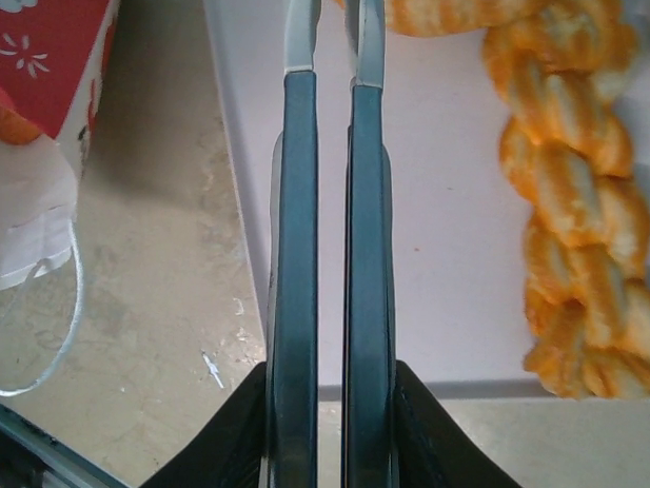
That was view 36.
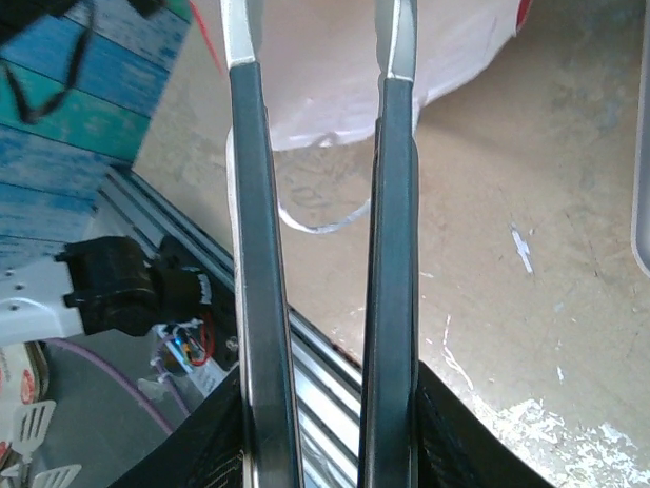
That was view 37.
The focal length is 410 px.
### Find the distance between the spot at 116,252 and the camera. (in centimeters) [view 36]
38.1

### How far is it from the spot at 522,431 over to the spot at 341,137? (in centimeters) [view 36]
22.5

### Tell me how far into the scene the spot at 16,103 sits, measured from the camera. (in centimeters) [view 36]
18.7

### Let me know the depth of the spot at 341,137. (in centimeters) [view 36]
28.8

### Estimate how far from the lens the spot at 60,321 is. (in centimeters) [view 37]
35.4

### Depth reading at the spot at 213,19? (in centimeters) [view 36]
31.9

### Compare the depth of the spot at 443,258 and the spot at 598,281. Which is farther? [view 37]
spot at 443,258

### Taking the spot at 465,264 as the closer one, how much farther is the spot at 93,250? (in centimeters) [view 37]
6.6

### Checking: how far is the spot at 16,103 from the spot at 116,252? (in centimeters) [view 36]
21.3

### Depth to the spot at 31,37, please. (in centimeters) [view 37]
51.3

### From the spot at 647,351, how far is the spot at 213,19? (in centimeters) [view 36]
36.0

